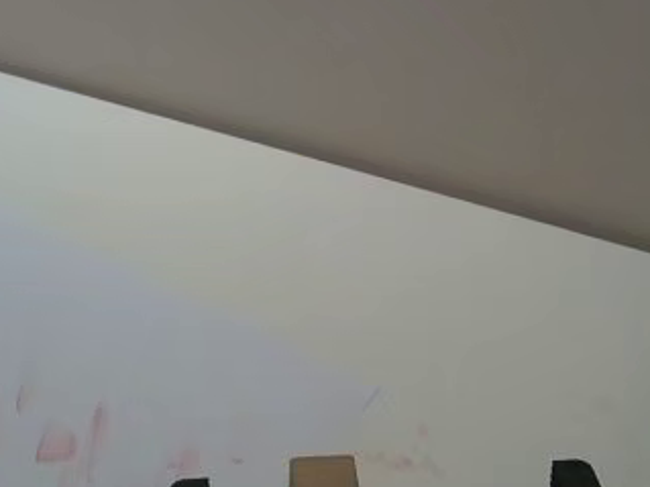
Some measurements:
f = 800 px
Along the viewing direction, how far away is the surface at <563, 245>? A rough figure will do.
Approx. 0.39 meters.

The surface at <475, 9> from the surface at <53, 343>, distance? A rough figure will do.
Approx. 0.25 meters.

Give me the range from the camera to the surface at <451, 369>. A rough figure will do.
Approx. 0.32 meters.

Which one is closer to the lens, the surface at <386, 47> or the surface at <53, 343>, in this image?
The surface at <53, 343>.

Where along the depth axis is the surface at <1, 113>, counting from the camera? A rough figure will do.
Approx. 0.43 meters.

